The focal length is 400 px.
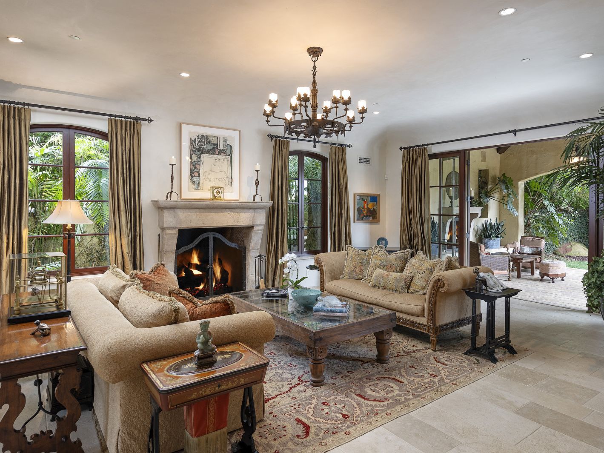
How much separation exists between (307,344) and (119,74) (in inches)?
139

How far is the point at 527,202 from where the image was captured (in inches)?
401

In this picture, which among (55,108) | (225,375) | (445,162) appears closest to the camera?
(225,375)

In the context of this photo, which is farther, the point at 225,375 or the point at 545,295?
the point at 545,295

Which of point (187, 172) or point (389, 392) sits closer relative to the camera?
point (389, 392)

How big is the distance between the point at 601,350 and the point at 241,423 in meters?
3.56

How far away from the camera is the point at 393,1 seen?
2.85 metres

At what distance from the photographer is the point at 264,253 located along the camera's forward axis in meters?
6.41

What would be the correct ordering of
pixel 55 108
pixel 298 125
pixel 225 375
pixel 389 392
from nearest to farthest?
pixel 225 375 → pixel 389 392 → pixel 298 125 → pixel 55 108

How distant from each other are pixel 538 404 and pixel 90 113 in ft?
18.0

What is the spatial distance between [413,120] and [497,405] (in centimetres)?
504

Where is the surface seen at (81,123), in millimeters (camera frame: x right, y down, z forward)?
(-2709, -1267, 4960)

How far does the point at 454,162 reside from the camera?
6851 mm

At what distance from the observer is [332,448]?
224 centimetres

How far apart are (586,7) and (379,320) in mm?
2892

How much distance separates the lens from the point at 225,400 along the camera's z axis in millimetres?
1930

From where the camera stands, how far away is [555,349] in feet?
12.5

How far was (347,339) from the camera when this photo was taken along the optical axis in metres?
3.23

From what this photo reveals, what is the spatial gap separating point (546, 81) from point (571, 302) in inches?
130

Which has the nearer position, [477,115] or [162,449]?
[162,449]

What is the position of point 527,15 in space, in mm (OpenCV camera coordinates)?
(1756, -1641, 3034)

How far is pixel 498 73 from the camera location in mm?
4356

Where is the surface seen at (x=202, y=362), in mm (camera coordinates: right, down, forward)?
(-470, 649, 1896)
